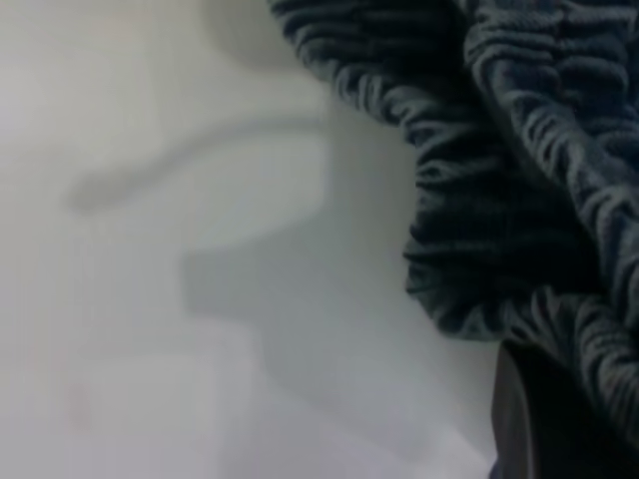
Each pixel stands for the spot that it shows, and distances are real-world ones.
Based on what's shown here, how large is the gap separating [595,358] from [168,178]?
0.121 metres

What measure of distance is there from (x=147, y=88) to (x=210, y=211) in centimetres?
3.8

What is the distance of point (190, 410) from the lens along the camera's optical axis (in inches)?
7.22

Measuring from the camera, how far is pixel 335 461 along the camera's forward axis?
0.627ft

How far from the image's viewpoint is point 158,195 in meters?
0.175

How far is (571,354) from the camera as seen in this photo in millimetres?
109

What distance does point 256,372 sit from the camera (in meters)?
0.184

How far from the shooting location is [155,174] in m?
0.175

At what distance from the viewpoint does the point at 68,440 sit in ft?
0.597

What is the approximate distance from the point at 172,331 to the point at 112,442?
1.50 inches

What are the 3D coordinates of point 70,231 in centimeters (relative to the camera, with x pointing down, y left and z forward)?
(-0.4, 7.2, 17.4)

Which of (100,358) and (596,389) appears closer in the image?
(596,389)

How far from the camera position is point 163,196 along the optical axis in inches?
6.91

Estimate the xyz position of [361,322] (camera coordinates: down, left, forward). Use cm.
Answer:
(2.3, -1.1, 18.6)

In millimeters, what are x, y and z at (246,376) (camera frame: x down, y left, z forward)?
(39, 24, 184)

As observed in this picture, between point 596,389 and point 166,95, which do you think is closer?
point 596,389

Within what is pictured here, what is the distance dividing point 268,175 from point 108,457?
0.097m

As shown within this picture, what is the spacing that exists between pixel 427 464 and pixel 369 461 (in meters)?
0.018

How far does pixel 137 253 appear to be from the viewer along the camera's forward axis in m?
0.176

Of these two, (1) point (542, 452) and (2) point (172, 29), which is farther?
(2) point (172, 29)

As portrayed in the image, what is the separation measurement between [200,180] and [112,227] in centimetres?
2.8
